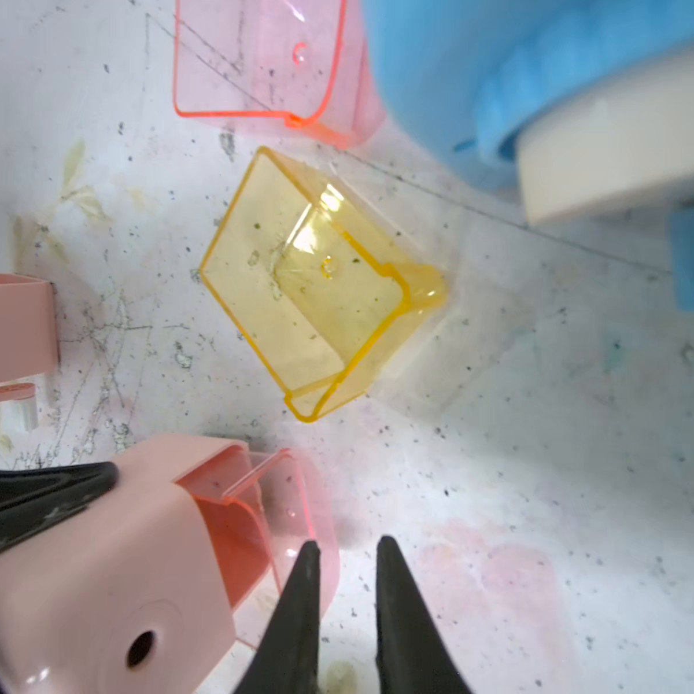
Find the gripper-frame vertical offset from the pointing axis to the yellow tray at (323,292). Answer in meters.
0.040 up

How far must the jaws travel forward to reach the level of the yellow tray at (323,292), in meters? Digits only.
0.067

